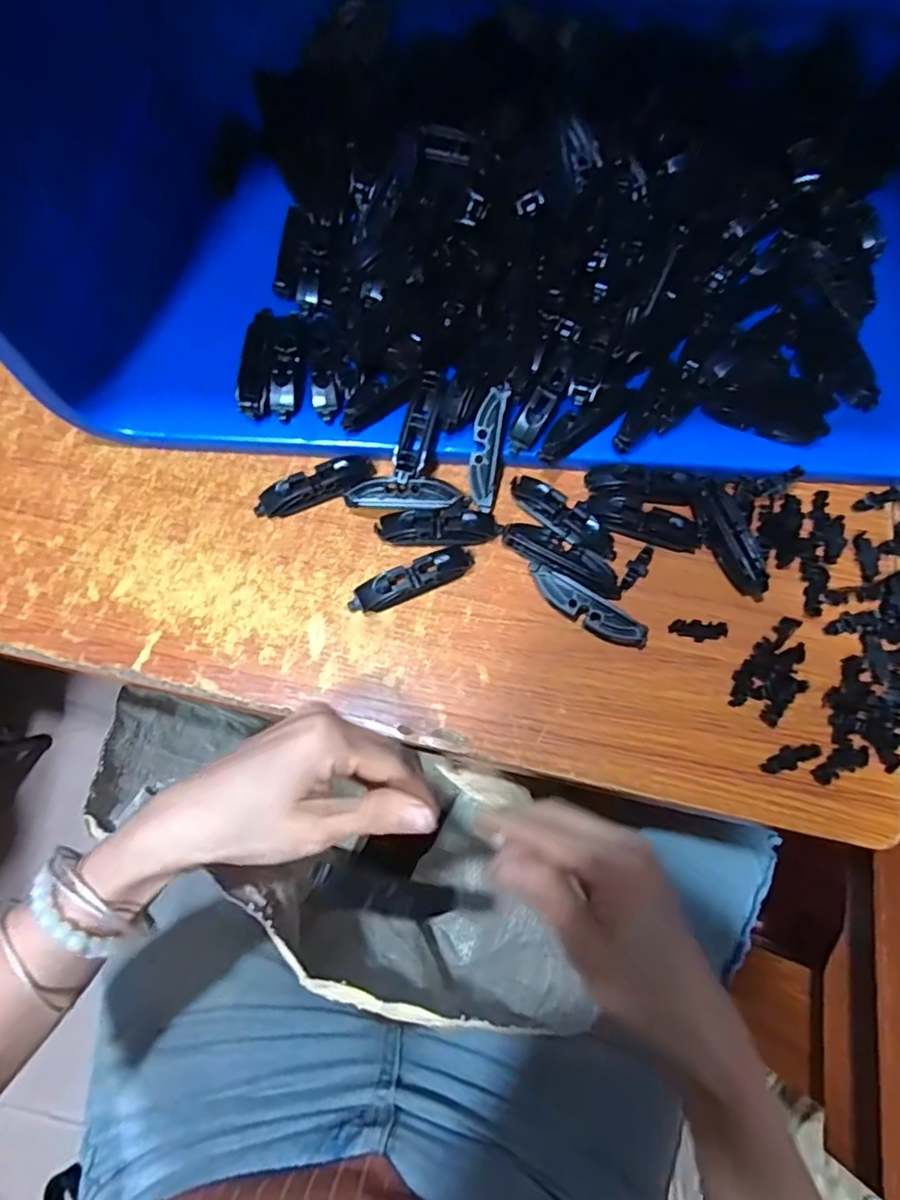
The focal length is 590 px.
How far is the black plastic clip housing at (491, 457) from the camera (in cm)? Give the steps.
Edges: (495, 387), (480, 512)
Physical size ≈ 8.3 cm
Size in the image = √((495 − 480)² + (512 − 387)²) = 126 px
Depth = focal length × physical size / size in the image = 590 × 8.3 / 126 = 38.9 cm
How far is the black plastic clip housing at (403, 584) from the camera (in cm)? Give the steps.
Edges: (348, 608), (473, 555)
Physical size ≈ 8.6 cm
Size in the image = √((473 − 348)² + (608 − 555)²) = 136 px
Depth = focal length × physical size / size in the image = 590 × 8.6 / 136 = 37.3 cm
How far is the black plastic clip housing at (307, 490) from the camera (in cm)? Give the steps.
Edges: (254, 510), (373, 464)
Physical size ≈ 8.5 cm
Size in the image = √((373 − 254)² + (510 − 464)²) = 128 px
Depth = focal length × physical size / size in the image = 590 × 8.5 / 128 = 39.2 cm
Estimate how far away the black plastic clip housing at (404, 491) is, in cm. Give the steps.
Edges: (344, 495), (464, 494)
Physical size ≈ 7.8 cm
Size in the image = √((464 − 344)² + (495 − 494)²) = 120 px
Depth = focal length × physical size / size in the image = 590 × 7.8 / 120 = 38.4 cm
